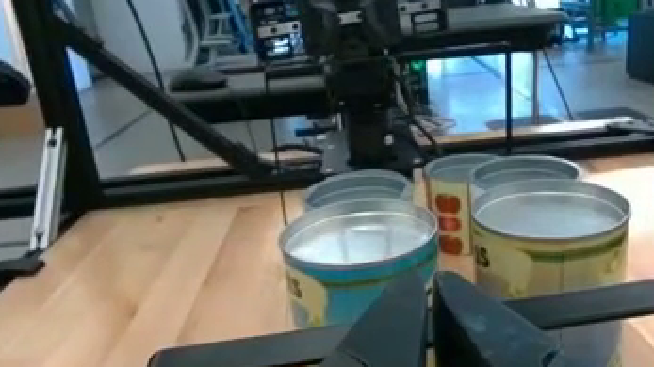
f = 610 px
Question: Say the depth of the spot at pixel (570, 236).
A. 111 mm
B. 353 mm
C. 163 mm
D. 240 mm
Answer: D.

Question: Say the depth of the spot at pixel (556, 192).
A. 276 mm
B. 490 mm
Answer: A.

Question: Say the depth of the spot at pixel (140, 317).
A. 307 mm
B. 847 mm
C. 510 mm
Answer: C.

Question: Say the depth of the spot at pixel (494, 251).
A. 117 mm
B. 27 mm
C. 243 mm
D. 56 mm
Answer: C.

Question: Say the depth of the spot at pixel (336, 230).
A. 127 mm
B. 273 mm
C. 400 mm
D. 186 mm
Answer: B.

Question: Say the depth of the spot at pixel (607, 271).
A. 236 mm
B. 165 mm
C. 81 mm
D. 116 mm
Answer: A.

